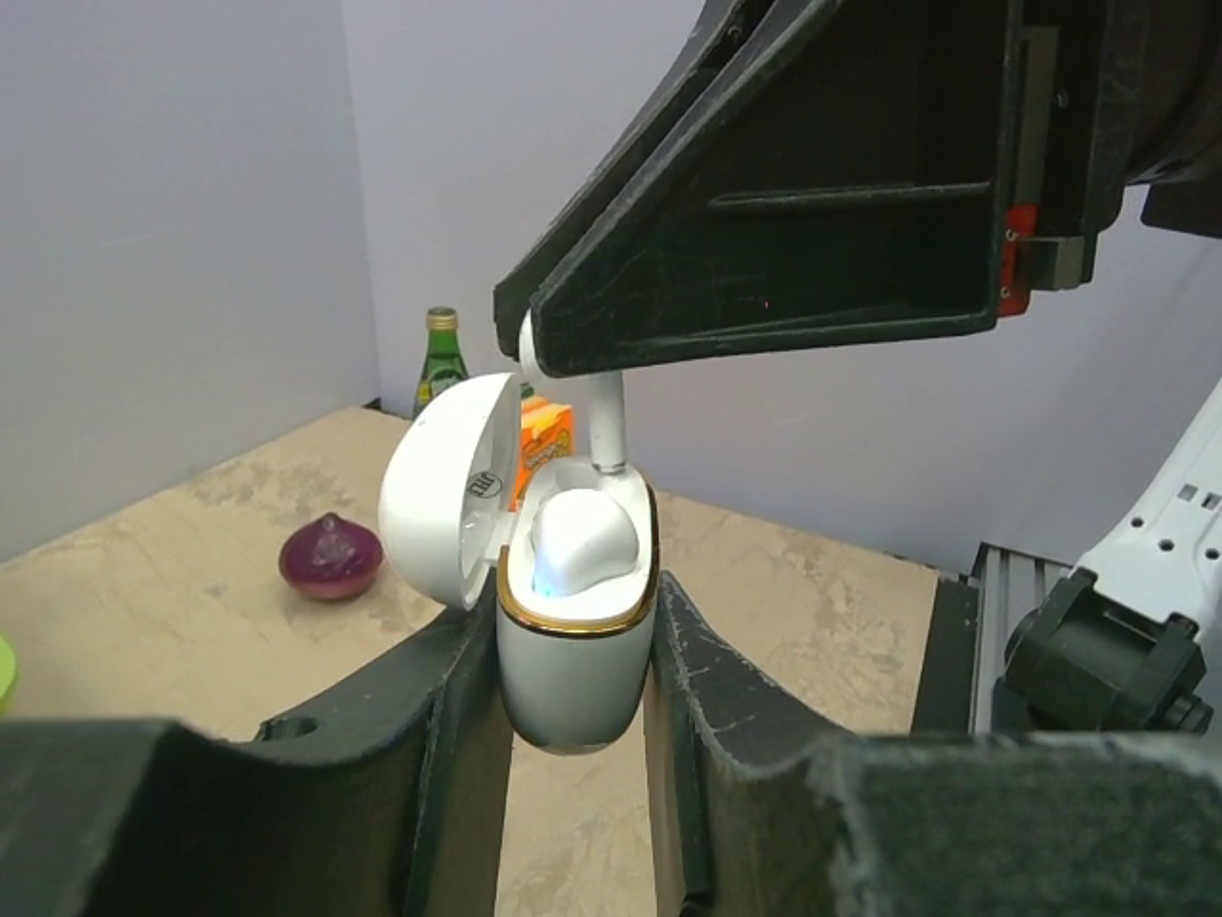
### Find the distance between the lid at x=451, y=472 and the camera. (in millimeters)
98 millimeters, roughly.

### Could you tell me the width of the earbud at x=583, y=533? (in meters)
I'd put it at 0.014 meters.

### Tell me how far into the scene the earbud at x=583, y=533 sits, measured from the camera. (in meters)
Around 0.100 meters.

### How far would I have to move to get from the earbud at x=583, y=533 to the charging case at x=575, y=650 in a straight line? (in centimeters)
Best guess: 1.5 centimeters.

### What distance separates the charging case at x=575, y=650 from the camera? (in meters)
0.095 meters or so.

